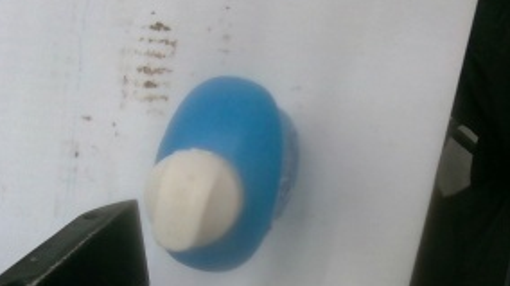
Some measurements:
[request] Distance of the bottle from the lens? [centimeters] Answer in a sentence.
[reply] In camera coordinates, the bottle has a depth of 13.0 centimeters.
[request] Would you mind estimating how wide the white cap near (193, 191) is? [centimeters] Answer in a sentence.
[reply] The breadth of the white cap near (193, 191) is about 3.2 centimeters.
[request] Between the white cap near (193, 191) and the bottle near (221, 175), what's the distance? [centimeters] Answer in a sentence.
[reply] distance from the white cap near (193, 191) to the bottle near (221, 175) is roughly 1.1 centimeters
